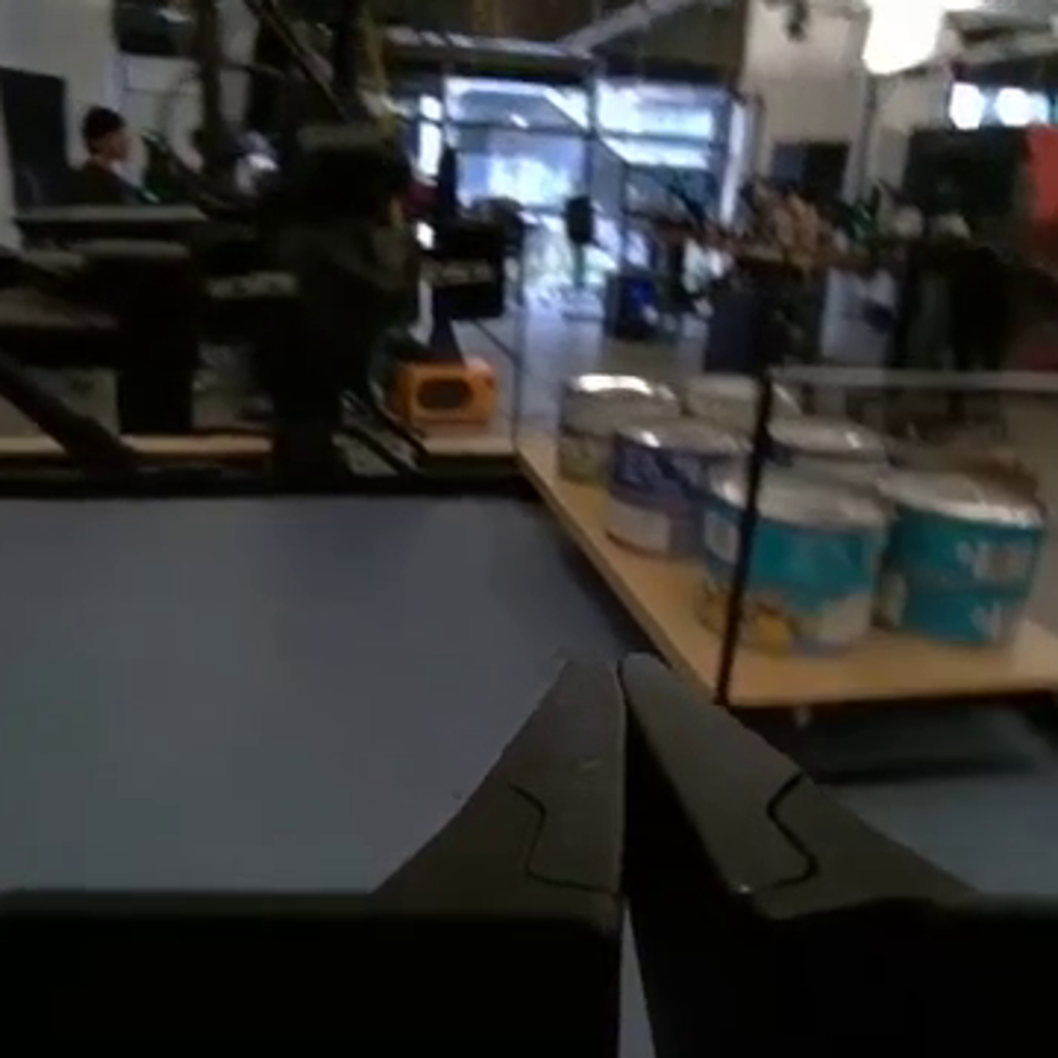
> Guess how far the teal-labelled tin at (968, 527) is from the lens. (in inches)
17.0 in
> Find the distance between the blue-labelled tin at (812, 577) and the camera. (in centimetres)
41.8 cm
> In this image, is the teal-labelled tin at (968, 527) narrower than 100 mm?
yep
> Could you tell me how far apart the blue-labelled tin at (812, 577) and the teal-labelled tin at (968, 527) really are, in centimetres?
8.0 cm
